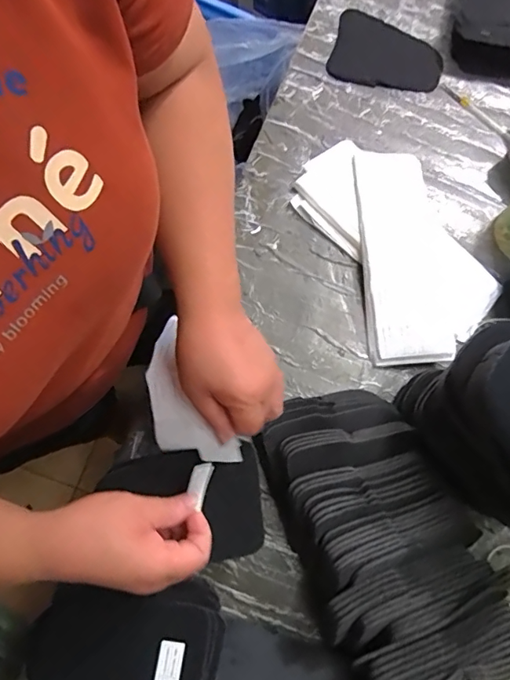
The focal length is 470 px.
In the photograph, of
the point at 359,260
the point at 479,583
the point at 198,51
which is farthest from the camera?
the point at 359,260

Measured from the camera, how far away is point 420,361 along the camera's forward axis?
523 mm

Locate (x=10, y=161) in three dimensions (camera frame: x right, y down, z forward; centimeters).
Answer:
(-10.6, -7.7, 20.9)

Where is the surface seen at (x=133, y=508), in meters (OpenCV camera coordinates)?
(-0.087, 0.122, 0.341)

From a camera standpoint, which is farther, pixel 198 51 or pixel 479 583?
pixel 479 583

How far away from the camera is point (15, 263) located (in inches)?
9.06

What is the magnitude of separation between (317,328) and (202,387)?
0.684 feet

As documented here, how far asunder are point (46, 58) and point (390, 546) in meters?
0.415

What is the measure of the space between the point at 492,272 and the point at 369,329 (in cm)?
16.8

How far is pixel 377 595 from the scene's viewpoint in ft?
1.293

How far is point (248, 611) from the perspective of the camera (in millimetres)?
470

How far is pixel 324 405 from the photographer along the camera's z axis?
491 millimetres

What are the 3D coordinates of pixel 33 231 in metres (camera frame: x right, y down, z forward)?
(-0.105, -0.051, 0.229)

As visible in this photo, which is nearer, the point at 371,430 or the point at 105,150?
the point at 105,150

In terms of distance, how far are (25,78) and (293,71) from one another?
1.636 ft

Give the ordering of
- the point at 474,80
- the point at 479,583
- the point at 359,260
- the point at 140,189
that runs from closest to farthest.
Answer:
the point at 140,189, the point at 479,583, the point at 359,260, the point at 474,80

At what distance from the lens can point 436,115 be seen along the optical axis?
0.612 m

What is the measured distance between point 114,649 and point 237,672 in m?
0.115

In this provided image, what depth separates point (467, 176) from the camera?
0.596 meters

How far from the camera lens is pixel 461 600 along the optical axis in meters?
0.400

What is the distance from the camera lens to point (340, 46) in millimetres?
625

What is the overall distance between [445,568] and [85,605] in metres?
0.333

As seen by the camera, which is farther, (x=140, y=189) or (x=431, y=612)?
(x=431, y=612)
